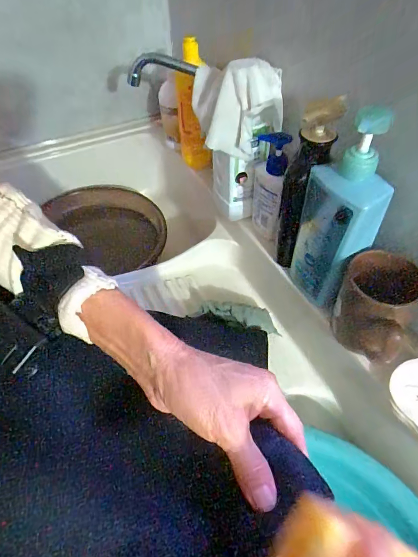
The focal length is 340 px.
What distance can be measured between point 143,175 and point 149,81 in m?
0.217

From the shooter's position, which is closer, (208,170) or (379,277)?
(379,277)

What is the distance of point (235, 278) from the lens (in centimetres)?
69.6

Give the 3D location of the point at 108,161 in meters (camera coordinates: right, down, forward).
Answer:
(-0.251, -0.293, 0.858)

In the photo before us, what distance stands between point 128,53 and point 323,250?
2.380 ft

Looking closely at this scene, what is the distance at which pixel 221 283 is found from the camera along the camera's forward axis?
0.696m

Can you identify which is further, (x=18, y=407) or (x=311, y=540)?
(x=18, y=407)

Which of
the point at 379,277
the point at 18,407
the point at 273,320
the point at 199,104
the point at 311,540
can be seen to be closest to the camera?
the point at 311,540

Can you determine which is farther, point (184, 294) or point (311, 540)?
point (184, 294)

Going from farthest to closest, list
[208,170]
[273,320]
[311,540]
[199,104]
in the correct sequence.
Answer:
[208,170] → [273,320] → [199,104] → [311,540]

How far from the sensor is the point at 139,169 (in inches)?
34.68

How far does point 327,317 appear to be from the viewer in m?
0.457

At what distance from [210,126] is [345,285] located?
0.284 m

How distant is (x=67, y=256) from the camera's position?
0.249m

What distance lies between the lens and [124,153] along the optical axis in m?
0.854

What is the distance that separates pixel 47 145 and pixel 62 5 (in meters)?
0.281

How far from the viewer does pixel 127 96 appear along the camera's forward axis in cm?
84.9

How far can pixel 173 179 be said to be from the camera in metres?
0.887

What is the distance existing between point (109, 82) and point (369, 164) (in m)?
0.713

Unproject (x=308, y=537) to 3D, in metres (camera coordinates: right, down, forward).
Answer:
(0.046, 0.119, 0.157)

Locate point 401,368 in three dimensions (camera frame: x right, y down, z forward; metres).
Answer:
(0.230, 0.108, 0.410)

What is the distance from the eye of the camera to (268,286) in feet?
2.279

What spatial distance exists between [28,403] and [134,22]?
0.815 m
